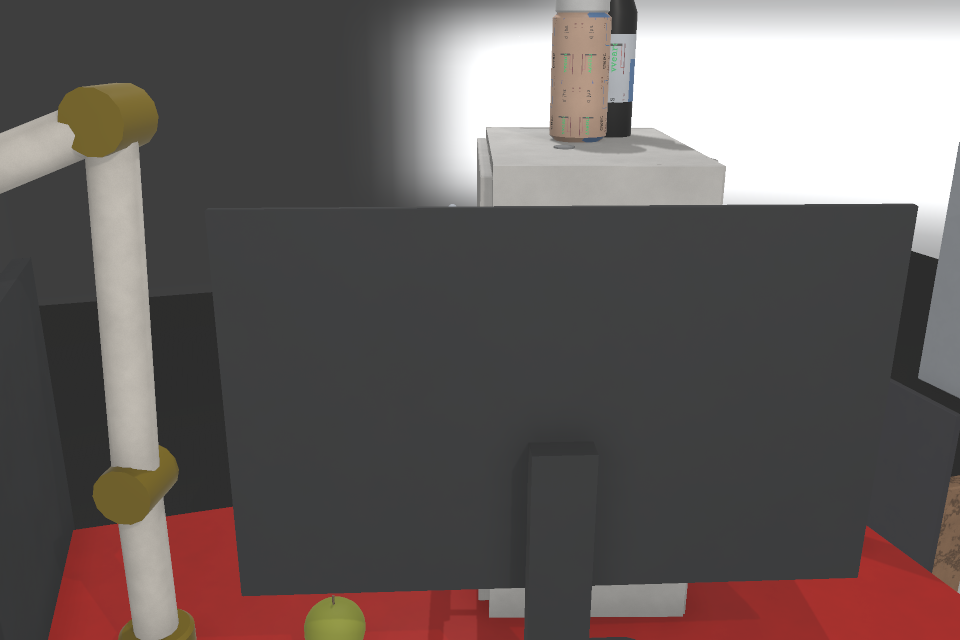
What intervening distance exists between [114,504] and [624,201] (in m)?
0.549

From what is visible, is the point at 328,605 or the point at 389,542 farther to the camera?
the point at 328,605

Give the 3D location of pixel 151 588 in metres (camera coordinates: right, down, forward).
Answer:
(-0.319, 0.260, 0.850)

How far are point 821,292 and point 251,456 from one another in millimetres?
488

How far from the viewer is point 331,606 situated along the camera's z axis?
2.901 feet

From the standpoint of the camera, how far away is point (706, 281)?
704 millimetres

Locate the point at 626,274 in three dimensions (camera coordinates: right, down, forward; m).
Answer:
(0.117, -0.036, 0.699)

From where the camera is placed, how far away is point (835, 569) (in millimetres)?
798

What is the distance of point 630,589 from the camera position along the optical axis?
95.0 cm

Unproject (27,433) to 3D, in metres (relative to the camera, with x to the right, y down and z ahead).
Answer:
(-0.473, 0.119, 0.917)

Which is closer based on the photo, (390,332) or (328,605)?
(390,332)

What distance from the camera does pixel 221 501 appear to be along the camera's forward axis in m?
3.009

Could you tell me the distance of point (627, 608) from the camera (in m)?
0.957

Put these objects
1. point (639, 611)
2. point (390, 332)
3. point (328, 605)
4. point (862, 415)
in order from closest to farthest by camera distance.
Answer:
point (390, 332) → point (862, 415) → point (328, 605) → point (639, 611)

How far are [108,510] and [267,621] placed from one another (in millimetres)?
234

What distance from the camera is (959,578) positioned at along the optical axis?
7.481ft

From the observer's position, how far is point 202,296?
17.399 ft

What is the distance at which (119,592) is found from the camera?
99.8 cm

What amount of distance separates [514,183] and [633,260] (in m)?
0.165

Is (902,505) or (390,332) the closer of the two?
(390,332)

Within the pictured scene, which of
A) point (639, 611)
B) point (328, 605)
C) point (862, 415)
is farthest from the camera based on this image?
point (639, 611)

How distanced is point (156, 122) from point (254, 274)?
182 millimetres

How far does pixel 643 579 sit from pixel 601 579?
0.038 m
